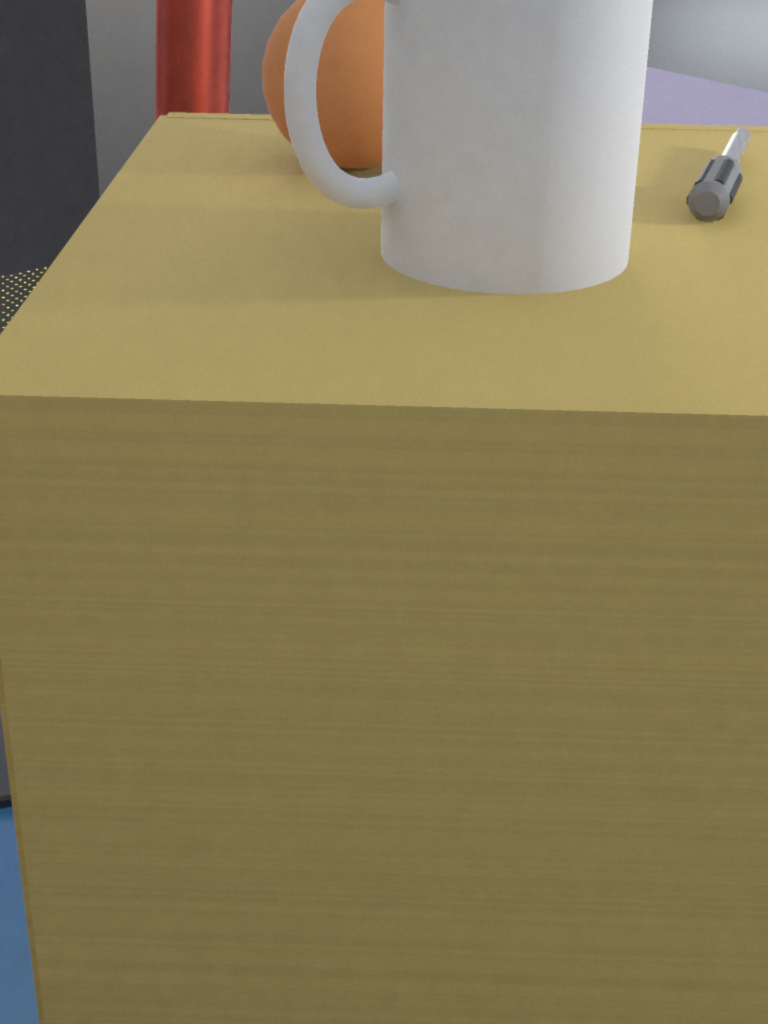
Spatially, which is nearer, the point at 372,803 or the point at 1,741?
the point at 372,803

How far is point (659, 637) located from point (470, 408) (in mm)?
90

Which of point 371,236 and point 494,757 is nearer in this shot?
point 494,757

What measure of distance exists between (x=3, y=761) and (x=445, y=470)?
55.0 centimetres

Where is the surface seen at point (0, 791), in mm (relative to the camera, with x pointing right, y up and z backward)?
(-219, -159, -849)

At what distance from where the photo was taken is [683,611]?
1.389ft

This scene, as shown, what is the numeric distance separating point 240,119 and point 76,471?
1.090ft

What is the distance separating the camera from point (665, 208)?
57.2cm

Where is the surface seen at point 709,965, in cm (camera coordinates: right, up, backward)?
(10.6, -14.7, -48.5)

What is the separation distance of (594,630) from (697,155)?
0.981ft

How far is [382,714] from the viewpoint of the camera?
0.44 metres

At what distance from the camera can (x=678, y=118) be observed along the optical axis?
17.140 ft

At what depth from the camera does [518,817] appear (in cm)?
45.9

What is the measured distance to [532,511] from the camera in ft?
1.35

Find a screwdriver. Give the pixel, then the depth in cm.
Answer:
(719, 180), 54.9 cm

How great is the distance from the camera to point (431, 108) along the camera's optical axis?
0.46 metres

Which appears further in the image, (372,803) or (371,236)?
(371,236)

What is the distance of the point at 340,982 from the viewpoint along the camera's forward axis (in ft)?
1.62
